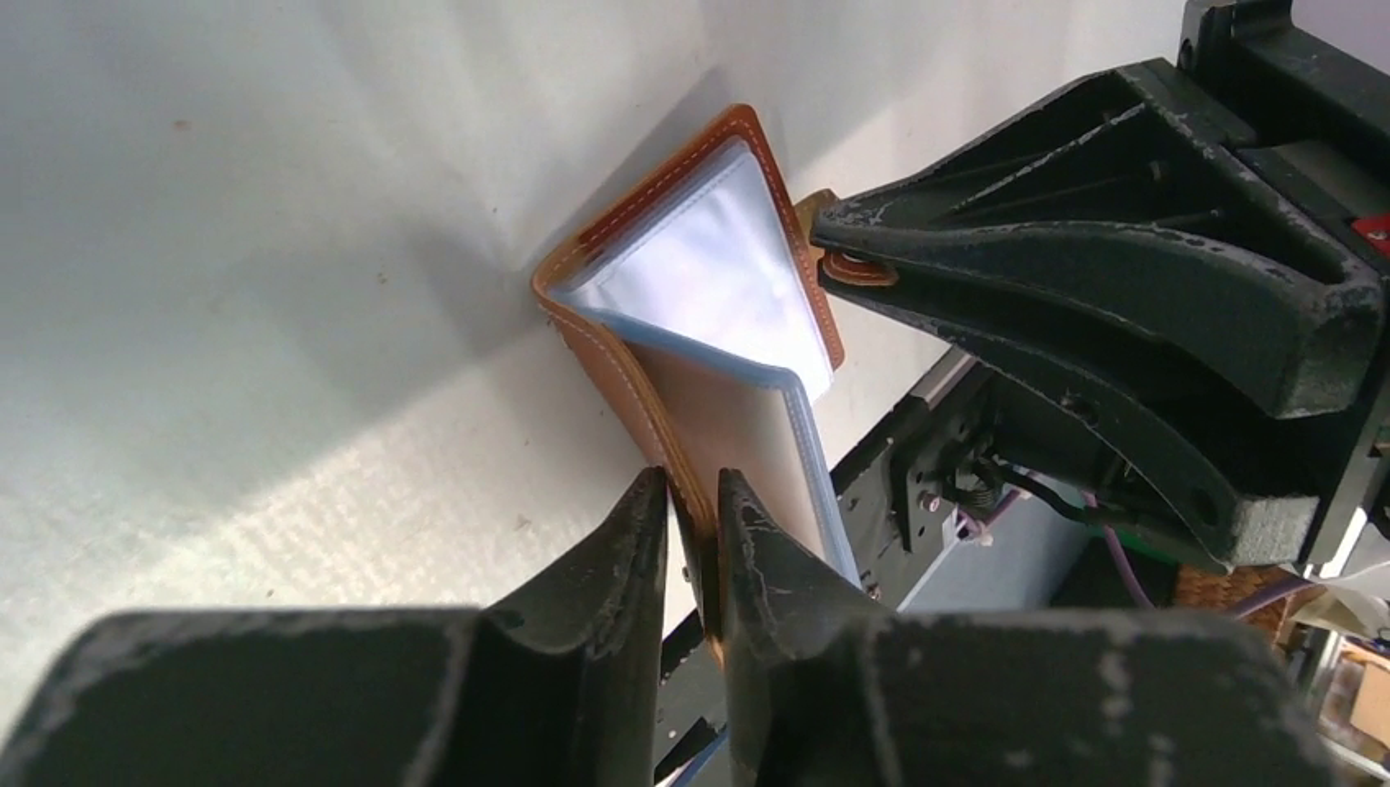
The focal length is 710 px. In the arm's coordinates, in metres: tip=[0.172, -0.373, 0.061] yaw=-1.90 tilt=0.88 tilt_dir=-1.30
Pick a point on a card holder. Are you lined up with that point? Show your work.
Card holder: at (677, 291)
Spot straight below the gripper: (549, 405)
Gap right in the picture ≈ 0.036 m
Gap up in the picture ≈ 0.026 m
Picture right, in the arm's axes = (cos(yaw), sin(yaw)) = (cos(-1.90), sin(-1.90)) = (-0.323, -0.946)
Picture up, in the arm's axes = (-sin(yaw), cos(yaw)) = (0.946, -0.323)
Move = gap right × picture right + gap up × picture up = 0.036 × (-0.323, -0.946) + 0.026 × (0.946, -0.323) = (0.013, -0.042) m
Target = tip + move = (0.172, -0.373) + (0.013, -0.042) = (0.185, -0.415) m
Length of the move = √(0.013² + (-0.042)²) = 0.044 m
Lined up (within 0.02 m)? 0.044 ≥ 0.02, so no
